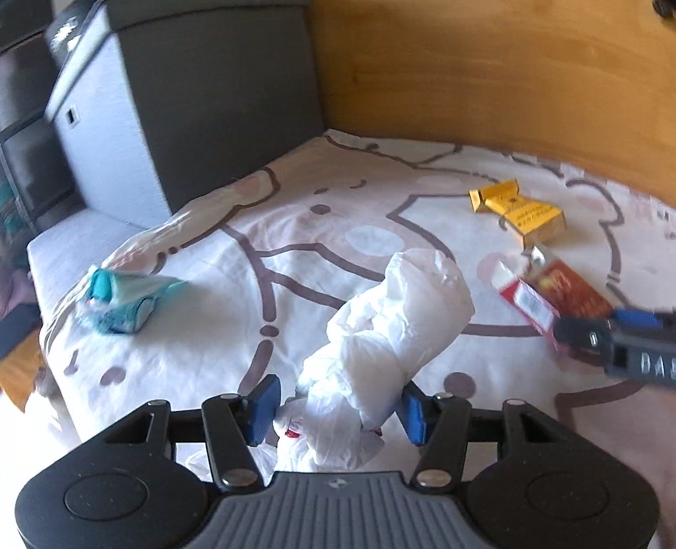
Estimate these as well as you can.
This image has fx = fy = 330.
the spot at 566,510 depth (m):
0.038
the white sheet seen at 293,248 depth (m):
0.324
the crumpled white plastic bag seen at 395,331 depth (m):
0.127
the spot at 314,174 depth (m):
0.484
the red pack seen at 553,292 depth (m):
0.193
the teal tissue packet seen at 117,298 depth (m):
0.212
